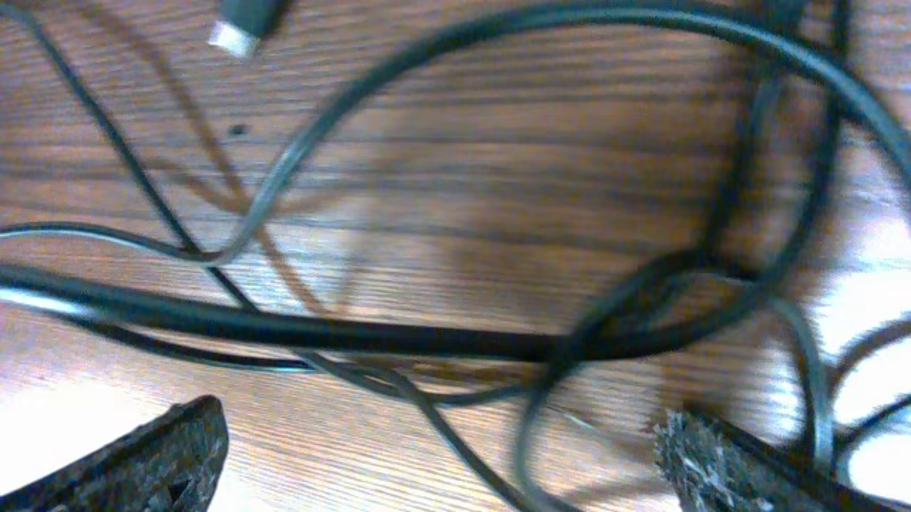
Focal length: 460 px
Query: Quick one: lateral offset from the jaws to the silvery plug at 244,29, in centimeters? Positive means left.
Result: +4.7
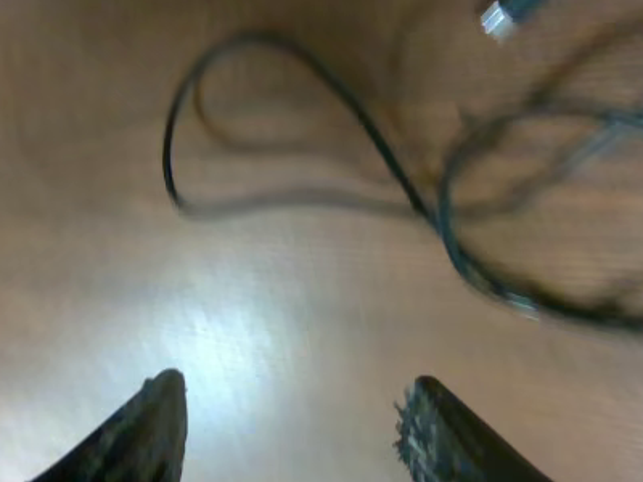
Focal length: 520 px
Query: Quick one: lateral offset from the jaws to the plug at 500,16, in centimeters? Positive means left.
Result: -5.9
